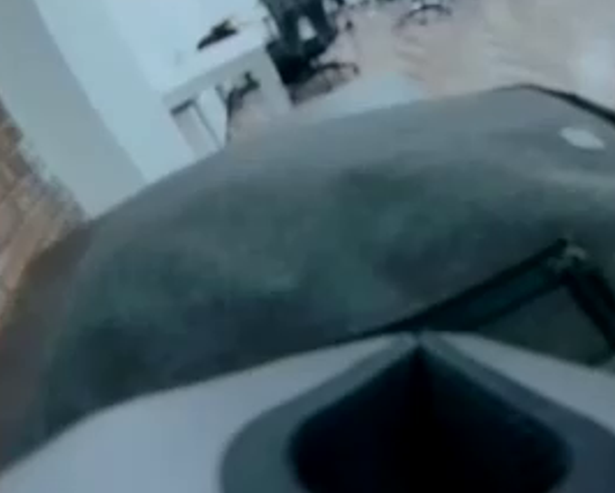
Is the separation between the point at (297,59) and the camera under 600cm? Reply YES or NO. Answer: YES
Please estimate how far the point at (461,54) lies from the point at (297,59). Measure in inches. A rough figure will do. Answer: 53in
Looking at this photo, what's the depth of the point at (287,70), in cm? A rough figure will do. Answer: 283cm
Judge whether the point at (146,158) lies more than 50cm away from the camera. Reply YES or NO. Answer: YES
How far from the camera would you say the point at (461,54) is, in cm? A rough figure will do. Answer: 225cm
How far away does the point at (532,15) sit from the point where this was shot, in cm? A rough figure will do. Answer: 228cm
